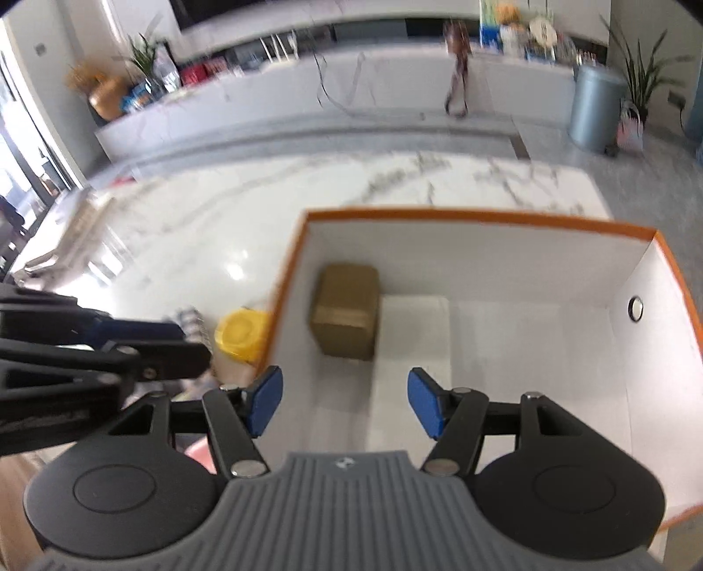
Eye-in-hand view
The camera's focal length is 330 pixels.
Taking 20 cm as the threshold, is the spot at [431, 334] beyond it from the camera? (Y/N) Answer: Y.
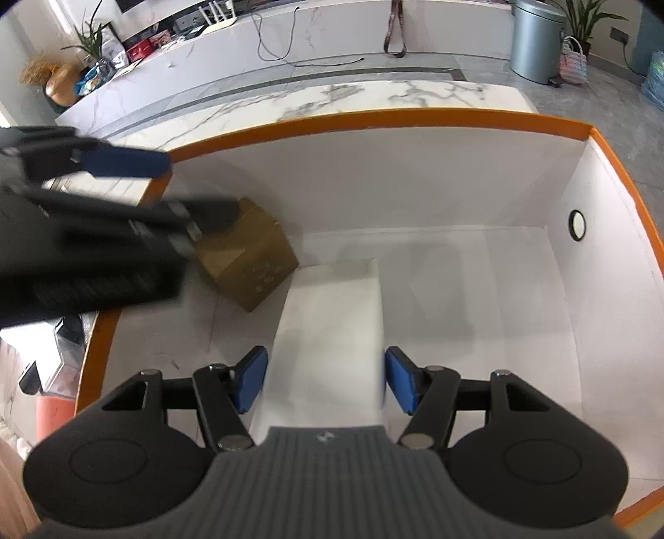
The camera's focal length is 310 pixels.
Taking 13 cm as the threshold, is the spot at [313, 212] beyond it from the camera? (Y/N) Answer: Y.
